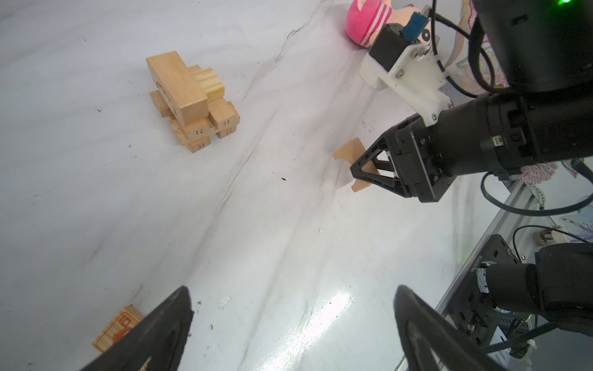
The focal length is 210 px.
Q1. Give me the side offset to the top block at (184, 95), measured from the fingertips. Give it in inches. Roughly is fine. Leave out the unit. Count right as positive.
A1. -4

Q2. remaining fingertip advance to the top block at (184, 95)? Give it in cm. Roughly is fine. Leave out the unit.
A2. 15

